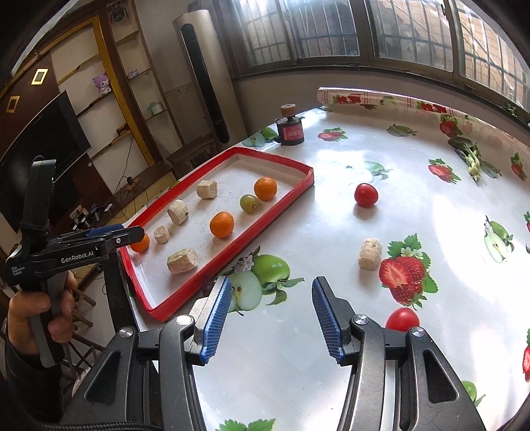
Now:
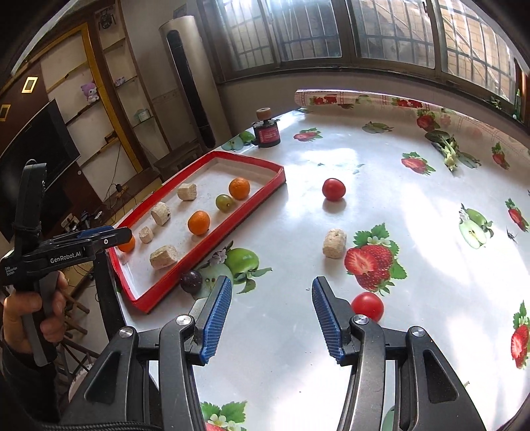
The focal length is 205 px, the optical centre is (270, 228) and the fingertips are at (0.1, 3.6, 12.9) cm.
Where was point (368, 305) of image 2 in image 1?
[404, 321]
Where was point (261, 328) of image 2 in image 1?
[293, 343]
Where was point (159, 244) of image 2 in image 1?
[177, 246]
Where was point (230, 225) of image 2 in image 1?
[257, 229]
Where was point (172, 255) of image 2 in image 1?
[192, 259]
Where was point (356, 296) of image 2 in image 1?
[393, 312]
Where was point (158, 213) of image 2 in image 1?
[176, 211]
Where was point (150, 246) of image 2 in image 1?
[166, 246]
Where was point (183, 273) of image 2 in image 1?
[205, 281]
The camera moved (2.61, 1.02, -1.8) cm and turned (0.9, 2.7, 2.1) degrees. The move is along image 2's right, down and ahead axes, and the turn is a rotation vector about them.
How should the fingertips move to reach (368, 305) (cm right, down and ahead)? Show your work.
Same point in image 1: (404, 321)
Lens distortion: too large to triangulate
Depth ≈ 15.2 cm
Right of the camera ≈ 8.4 cm
Down from the camera ≈ 6.6 cm
From the fingertips = (right, down, depth) - fingertips = (8.4, 6.6, 15.2) - (0.1, 3.6, 12.9) = (8.3, 3.0, 2.3) cm
Would the fingertips close on that exact spot? no
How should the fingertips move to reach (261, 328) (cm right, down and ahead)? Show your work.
Same point in image 1: (293, 343)
Lens distortion: too large to triangulate
Depth ≈ 18.5 cm
Right of the camera ≈ -0.8 cm
Down from the camera ≈ 9.9 cm
From the fingertips = (right, down, depth) - fingertips = (-0.8, 9.9, 18.5) - (0.1, 3.6, 12.9) = (-0.9, 6.3, 5.6) cm
Would the fingertips close on that exact spot? no
